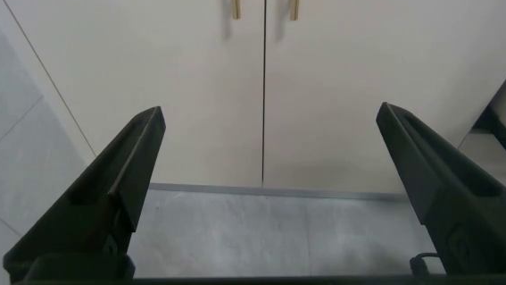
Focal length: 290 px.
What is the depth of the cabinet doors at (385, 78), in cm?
47.0
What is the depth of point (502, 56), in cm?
44.4
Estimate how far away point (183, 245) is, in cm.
71.2
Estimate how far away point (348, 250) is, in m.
0.70
